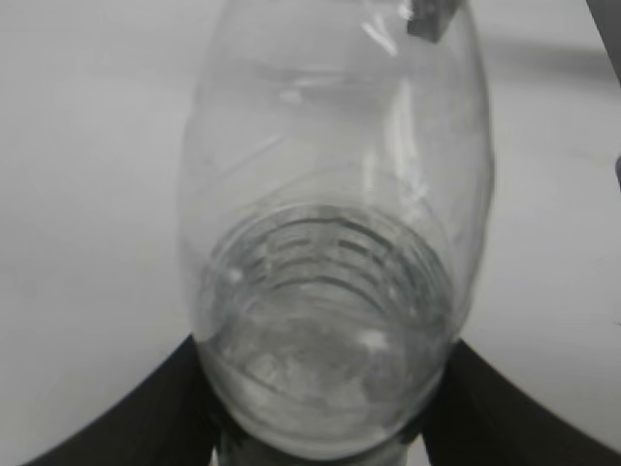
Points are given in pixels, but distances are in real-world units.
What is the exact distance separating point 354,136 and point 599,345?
0.164 m

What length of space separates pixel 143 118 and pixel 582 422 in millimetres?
254

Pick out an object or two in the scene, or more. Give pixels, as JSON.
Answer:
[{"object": "bottle", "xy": [330, 242]}]

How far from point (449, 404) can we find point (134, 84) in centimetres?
27.8

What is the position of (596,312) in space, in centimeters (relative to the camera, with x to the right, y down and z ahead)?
(12.1, 4.0, 20.6)

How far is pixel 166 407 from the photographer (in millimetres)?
80

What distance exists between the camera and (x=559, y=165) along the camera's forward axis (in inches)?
11.22

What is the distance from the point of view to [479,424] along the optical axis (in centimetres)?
7.6

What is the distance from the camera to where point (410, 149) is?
11.07 inches

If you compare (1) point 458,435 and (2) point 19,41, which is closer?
(1) point 458,435

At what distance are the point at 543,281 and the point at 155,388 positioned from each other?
18.3cm

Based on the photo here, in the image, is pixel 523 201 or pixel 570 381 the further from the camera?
pixel 523 201

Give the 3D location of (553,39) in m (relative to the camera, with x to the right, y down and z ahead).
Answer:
(0.198, -0.149, 0.397)

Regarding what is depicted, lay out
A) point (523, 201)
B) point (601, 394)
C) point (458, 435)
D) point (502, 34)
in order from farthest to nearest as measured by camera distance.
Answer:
point (502, 34) > point (523, 201) > point (601, 394) > point (458, 435)

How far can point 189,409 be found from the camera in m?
0.082

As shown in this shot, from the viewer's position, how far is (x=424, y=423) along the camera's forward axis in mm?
95

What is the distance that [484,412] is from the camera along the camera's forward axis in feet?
0.257

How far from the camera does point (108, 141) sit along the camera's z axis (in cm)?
25.5
